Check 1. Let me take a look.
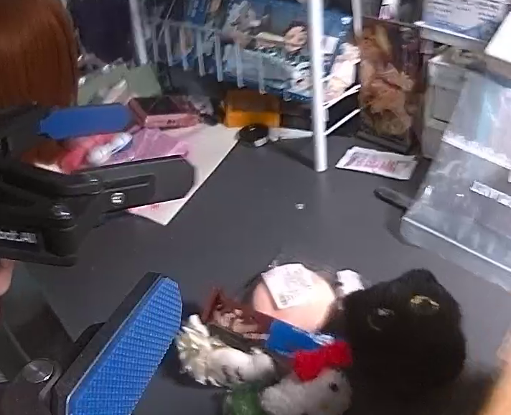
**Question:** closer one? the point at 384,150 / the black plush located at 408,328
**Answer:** The black plush located at 408,328.

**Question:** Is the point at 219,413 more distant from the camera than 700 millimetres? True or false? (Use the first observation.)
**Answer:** False.

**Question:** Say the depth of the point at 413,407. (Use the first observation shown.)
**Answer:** Around 275 millimetres.

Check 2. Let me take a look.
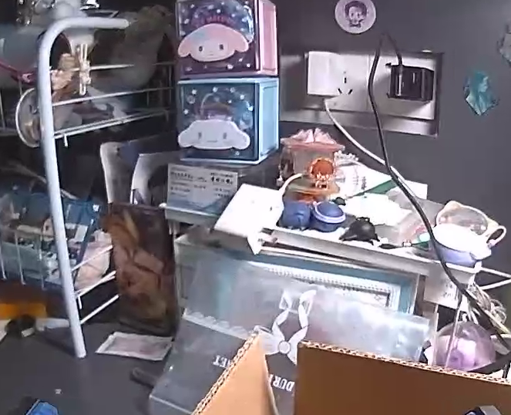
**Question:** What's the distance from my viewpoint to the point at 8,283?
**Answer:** Around 603 millimetres.

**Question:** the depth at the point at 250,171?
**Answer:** Around 486 millimetres.

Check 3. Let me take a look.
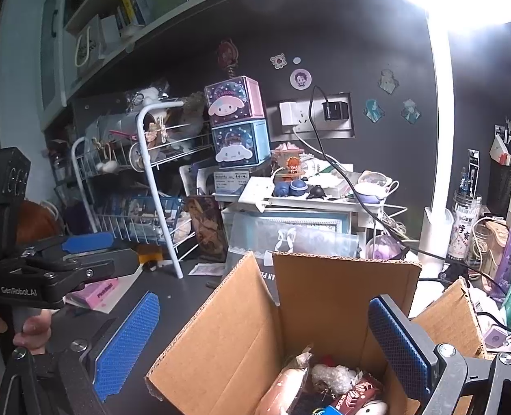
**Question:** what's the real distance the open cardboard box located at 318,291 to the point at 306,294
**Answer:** Around 14 millimetres.

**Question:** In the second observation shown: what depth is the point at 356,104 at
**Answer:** Around 568 millimetres.

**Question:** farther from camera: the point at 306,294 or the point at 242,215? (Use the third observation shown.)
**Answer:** The point at 242,215.

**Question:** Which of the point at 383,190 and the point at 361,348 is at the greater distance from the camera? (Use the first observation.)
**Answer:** The point at 383,190.

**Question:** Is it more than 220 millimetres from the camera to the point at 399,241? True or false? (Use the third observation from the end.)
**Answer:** True.

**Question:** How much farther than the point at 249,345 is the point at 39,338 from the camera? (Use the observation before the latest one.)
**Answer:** Around 312 millimetres.

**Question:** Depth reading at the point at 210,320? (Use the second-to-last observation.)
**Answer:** Around 438 millimetres.

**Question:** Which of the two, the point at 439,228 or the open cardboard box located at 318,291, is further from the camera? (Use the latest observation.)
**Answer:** The point at 439,228.

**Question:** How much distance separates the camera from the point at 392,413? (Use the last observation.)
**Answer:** Around 134 millimetres.

